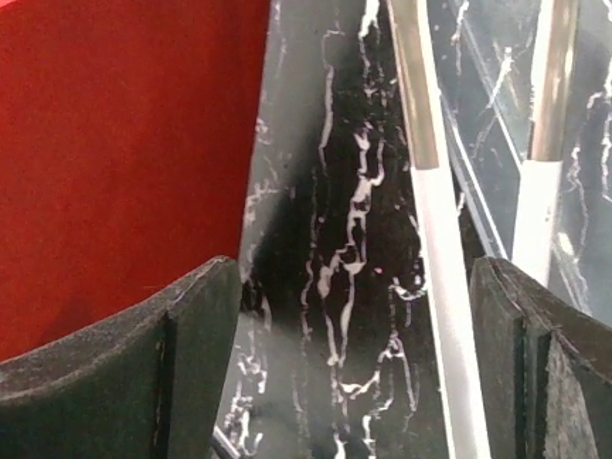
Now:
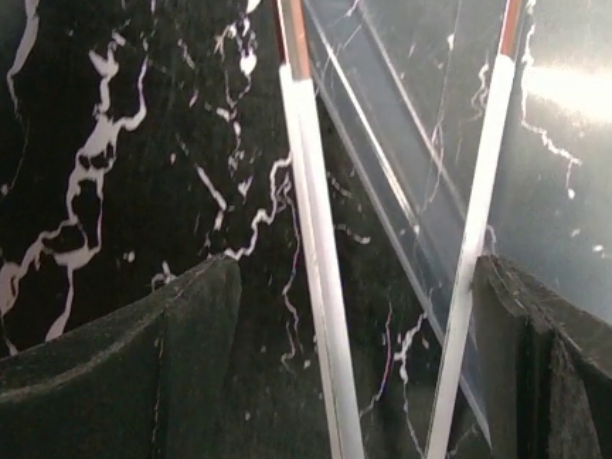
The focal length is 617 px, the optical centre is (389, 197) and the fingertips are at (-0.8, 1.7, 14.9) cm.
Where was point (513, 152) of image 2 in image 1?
[597, 219]
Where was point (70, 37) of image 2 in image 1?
[346, 124]
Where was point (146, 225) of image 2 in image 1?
[385, 250]
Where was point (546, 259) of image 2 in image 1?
out of view
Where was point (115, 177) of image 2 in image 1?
[370, 217]
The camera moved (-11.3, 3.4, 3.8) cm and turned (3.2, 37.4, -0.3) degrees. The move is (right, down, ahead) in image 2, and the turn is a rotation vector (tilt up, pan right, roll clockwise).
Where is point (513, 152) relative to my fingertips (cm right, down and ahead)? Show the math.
Same point in image 1: (597, 219)
Lens distortion: small
Without the rotation = (597, 219) rotated by (-3.2, -37.4, 0.3) degrees = (179, 255)
Disparity in x = 179 - 513 = -334 px
Pixels from centre = 179 - 389 = -210 px
Depth = (focal length * move right - pixels from centre * move ahead) / disparity = (617 * (-11.3) - (-210) * 3.8) / (-334) = (-6972.1 - (-798)) / (-334) = -6174.1 / (-334) = 18.5 cm
Right of the camera = (x - centre x) * depth / focal length = (513 - 389) * 18.5 / 617 = 3.7 cm
Down from the camera = (y - centre y) * depth / focal length = (152 - 197) * 18.5 / 617 = -1.3 cm
From the fingertips = (right, down, depth) - fingertips = (3.7, -1.3, 18.5) - (-0.8, 1.7, 14.9) = (4.5, -3.0, 3.6) cm
Between the fingers? no
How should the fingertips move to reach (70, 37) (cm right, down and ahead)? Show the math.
Same point in image 1: (346, 124)
Lens distortion: small
Without the rotation = (346, 124) rotated by (-3.2, -37.4, 0.3) degrees = (-152, 140)
Disparity in x = -152 - 70 = -222 px
Pixels from centre = -152 - 389 = -541 px
Depth = (focal length * move right - pixels from centre * move ahead) / disparity = (617 * (-11.3) - (-541) * 3.8) / (-222) = (-6972.1 - (-2055.8)) / (-222) = -4916.3 / (-222) = 22.1 cm
Right of the camera ~ -11.6 cm
Down from the camera ~ -5.8 cm
From the fingertips = (right, down, depth) - fingertips = (-11.6, -5.8, 22.1) - (-0.8, 1.7, 14.9) = (-10.8, -7.5, 7.2) cm
Between the fingers? no
